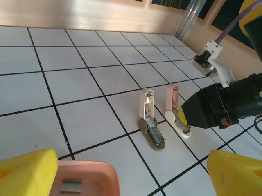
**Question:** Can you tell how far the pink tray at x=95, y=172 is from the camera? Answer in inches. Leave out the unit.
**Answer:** 8.1

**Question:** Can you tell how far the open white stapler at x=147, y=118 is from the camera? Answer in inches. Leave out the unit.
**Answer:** 11.7

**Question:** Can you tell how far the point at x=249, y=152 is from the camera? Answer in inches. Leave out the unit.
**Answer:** 13.8

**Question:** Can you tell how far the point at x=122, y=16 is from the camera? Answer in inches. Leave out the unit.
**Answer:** 22.6

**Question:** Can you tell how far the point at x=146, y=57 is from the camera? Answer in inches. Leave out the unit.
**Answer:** 20.5

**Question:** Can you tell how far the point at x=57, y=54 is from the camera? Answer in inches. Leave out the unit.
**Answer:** 15.7

